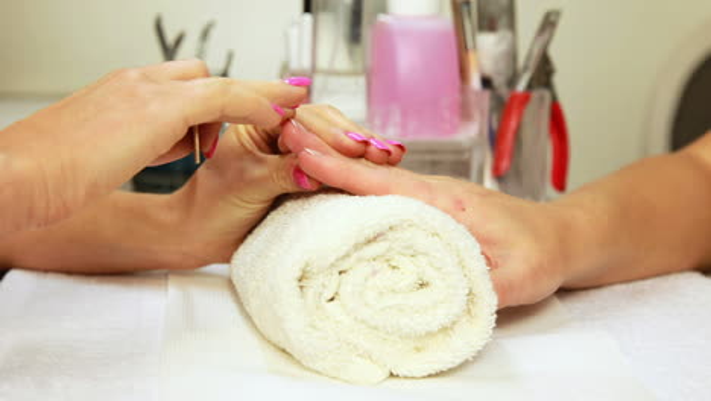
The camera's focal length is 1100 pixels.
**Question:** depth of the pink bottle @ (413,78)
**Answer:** About 34.6 inches.

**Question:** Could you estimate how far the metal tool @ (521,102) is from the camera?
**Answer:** About 33.9 inches.

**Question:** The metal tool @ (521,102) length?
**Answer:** About 5.4 inches.

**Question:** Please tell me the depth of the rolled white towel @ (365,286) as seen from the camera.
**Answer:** About 23.3 inches.

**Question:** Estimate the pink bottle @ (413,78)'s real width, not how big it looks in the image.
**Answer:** About 2.8 inches.

